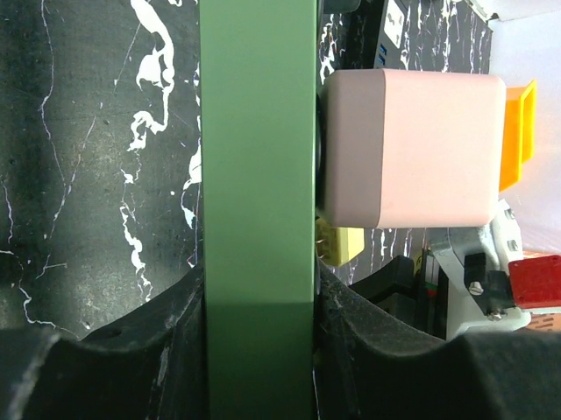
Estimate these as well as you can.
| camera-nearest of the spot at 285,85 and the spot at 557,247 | spot at 285,85 |
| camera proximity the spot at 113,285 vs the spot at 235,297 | spot at 235,297 |
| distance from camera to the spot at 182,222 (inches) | 8.9 |
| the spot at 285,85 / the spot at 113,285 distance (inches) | 6.2 |
